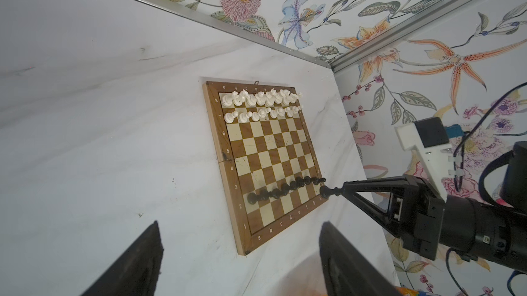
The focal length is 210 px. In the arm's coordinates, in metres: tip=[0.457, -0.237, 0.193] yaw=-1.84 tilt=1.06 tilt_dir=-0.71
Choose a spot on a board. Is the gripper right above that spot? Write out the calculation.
Board: pixel (266, 154)
Going straight down, the gripper lands at: (135, 230)
Offset right in the picture ≈ 0.183 m
Offset up in the picture ≈ 0.107 m
Picture right, in the arm's axes = (cos(yaw), sin(yaw)) = (cos(-1.84), sin(-1.84)) = (-0.266, -0.964)
Picture up, in the arm's axes = (-sin(yaw), cos(yaw)) = (0.964, -0.266)
Move = offset right × picture right + offset up × picture up = 0.183 × (-0.266, -0.964) + 0.107 × (0.964, -0.266) = (0.054, -0.205) m
New position = tip + move = (0.457, -0.237) + (0.054, -0.205) = (0.511, -0.442) m
Distance to move = √(0.054² + (-0.205)²) = 0.212 m
Lined up (within 0.02 m)? 0.212 ≥ 0.02, so no
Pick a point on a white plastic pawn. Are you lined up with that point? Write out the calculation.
White plastic pawn: pixel (231, 116)
Going straight down, the gripper lands at: (135, 230)
Offset right in the picture ≈ 0.105 m
Offset up in the picture ≈ 0.150 m
Picture right, in the arm's axes = (cos(yaw), sin(yaw)) = (cos(-1.84), sin(-1.84)) = (-0.266, -0.964)
Picture up, in the arm's axes = (-sin(yaw), cos(yaw)) = (0.964, -0.266)
Move = offset right × picture right + offset up × picture up = 0.105 × (-0.266, -0.964) + 0.150 × (0.964, -0.266) = (0.117, -0.141) m
New position = tip + move = (0.457, -0.237) + (0.117, -0.141) = (0.574, -0.378) m
Distance to move = √(0.117² + (-0.141)²) = 0.183 m
Lined up (within 0.02 m)? 0.183 ≥ 0.02, so no
